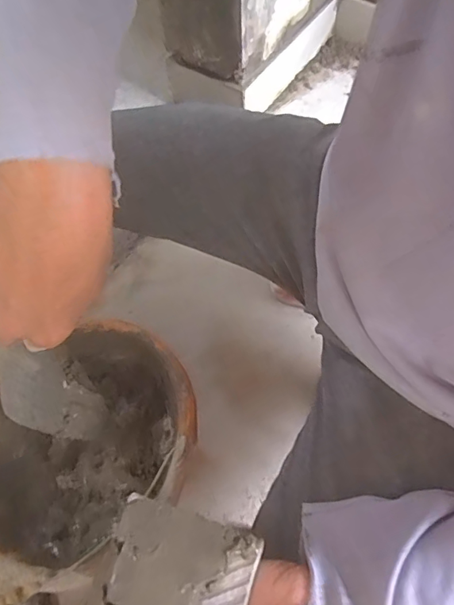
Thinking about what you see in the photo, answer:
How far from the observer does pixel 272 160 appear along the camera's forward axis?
44.9cm

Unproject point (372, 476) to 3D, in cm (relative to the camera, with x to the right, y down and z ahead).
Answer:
(11.2, 13.0, 34.2)

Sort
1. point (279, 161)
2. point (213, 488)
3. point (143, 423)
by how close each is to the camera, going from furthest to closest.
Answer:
point (213, 488) → point (143, 423) → point (279, 161)

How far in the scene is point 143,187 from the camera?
0.471 metres

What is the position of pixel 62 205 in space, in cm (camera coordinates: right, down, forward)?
(-7.8, -4.8, 22.1)

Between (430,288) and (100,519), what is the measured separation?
16.48 inches

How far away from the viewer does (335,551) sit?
29.6 centimetres

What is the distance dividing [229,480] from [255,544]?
1.057ft

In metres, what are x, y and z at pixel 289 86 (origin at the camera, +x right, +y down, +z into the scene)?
(0.134, -0.446, 0.909)

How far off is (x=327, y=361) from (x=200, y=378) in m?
0.268

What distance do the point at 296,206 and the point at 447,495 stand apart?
0.894 ft

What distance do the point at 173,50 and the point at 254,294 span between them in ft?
1.543

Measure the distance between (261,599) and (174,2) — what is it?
2.651 ft

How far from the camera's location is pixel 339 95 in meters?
0.893

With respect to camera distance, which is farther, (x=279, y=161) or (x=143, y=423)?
(x=143, y=423)

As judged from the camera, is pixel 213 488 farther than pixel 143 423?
Yes

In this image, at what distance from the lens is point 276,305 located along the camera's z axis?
0.709 metres

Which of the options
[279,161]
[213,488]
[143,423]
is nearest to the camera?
[279,161]

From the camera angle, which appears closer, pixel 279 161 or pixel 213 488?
pixel 279 161

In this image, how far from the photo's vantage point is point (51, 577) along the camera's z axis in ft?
1.380

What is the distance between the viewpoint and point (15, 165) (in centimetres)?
21.1

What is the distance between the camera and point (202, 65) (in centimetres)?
78.2

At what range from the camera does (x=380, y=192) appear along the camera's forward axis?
272 millimetres
